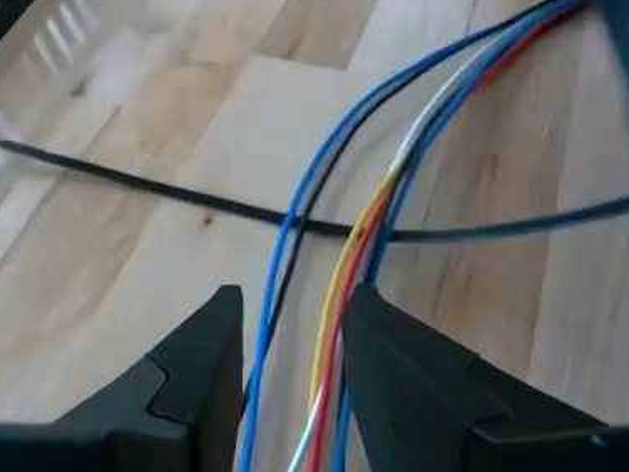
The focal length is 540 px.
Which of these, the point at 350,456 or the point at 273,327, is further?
the point at 273,327

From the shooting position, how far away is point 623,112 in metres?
0.216

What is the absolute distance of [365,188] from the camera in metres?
0.202

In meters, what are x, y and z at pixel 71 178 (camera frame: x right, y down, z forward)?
(-0.100, -0.024, 0.211)

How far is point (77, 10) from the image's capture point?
10.75 inches

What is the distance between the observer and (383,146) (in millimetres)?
213

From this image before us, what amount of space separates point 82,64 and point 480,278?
203 mm

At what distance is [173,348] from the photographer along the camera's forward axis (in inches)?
2.97

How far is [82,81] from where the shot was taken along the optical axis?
0.242 metres

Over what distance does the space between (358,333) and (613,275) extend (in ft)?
0.399

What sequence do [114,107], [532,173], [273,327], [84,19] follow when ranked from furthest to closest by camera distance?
[84,19] > [114,107] > [532,173] > [273,327]

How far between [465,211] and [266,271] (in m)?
0.072

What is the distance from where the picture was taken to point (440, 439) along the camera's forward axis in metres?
0.067

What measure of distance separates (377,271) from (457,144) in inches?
2.50

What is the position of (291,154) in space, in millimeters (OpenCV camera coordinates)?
(-9, -32, 212)

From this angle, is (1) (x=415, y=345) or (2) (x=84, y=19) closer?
(1) (x=415, y=345)

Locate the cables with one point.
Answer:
(342,230)

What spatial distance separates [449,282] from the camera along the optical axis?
7.14 inches
